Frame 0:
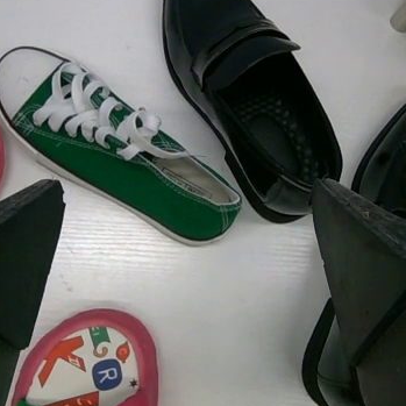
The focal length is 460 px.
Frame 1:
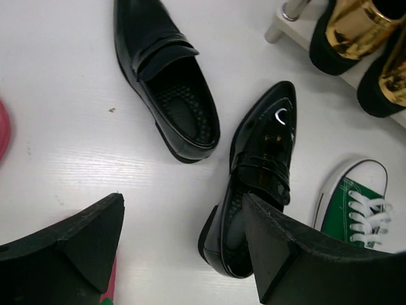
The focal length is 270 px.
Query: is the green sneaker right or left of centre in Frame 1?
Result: right
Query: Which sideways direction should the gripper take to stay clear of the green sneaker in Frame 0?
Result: right
